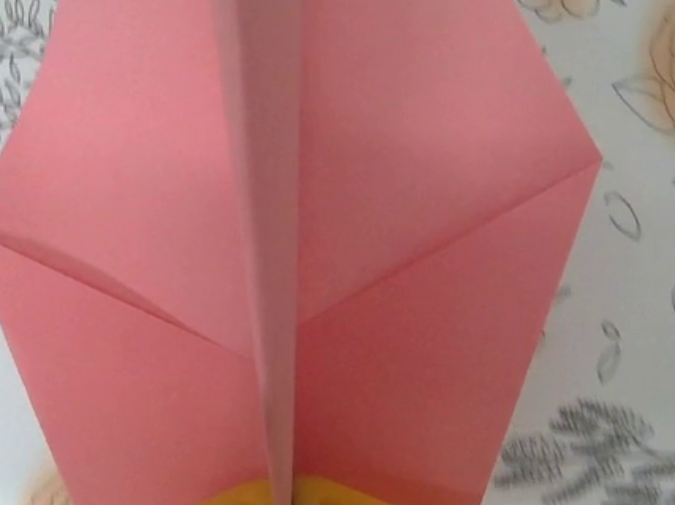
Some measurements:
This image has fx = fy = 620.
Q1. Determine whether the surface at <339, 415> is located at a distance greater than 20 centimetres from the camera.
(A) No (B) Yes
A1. (A) No

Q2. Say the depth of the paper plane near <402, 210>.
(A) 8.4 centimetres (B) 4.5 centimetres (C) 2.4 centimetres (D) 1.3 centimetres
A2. (A) 8.4 centimetres

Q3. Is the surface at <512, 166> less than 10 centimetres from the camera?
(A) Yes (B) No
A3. (A) Yes

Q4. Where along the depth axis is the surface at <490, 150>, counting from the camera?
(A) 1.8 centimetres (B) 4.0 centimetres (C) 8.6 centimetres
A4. (C) 8.6 centimetres

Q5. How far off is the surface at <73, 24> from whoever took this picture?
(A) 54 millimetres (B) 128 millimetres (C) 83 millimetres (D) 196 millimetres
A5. (C) 83 millimetres

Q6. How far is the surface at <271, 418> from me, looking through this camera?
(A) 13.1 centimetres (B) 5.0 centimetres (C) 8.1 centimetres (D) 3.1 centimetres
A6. (C) 8.1 centimetres

